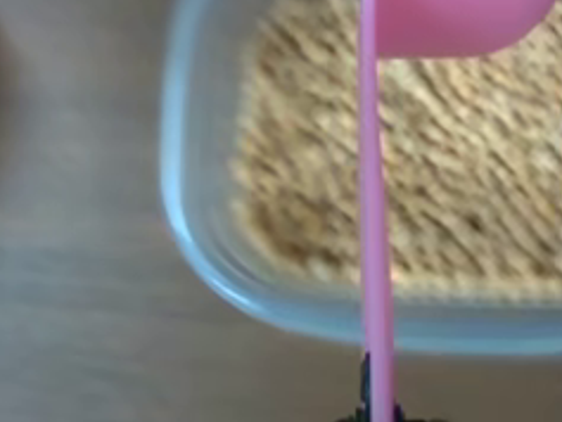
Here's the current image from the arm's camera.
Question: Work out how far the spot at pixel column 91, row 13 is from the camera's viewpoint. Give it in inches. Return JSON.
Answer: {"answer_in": 11.7}

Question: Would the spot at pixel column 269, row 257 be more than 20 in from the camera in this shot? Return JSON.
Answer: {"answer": false}

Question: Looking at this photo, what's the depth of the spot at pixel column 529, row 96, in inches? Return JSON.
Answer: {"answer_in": 9.3}

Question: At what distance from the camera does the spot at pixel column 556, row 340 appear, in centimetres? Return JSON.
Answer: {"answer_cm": 19.0}

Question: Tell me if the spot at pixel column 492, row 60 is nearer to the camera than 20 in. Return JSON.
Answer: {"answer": true}

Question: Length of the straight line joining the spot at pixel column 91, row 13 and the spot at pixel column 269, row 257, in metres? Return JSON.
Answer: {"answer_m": 0.132}

